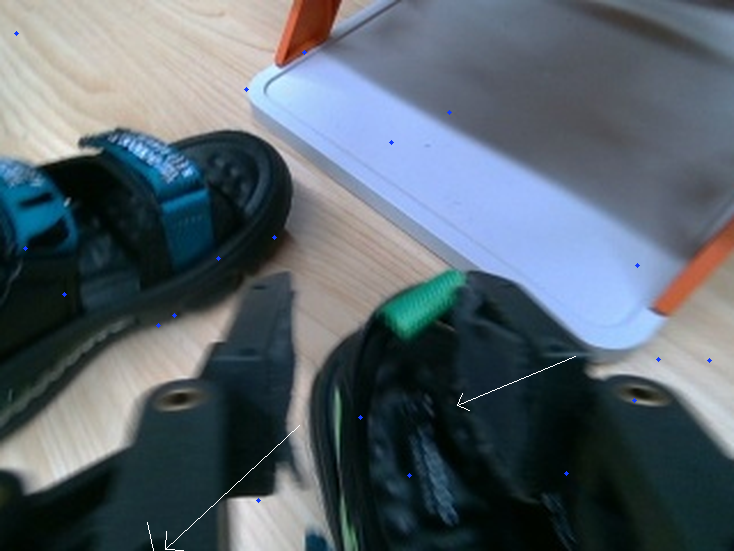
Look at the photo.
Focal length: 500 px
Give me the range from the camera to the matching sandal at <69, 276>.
6.6 inches
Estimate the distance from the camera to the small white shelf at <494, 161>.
9.8 inches
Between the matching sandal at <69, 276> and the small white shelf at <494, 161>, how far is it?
7.6 inches
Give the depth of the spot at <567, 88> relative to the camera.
10.9 inches
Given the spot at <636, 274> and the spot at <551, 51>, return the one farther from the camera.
The spot at <551, 51>
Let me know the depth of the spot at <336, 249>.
9.3 inches
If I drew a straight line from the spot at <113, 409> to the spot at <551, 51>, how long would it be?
11.6 inches
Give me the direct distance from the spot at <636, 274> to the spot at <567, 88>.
4.7 inches
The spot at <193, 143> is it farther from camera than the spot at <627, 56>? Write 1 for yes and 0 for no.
0
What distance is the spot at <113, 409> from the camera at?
7.7 inches
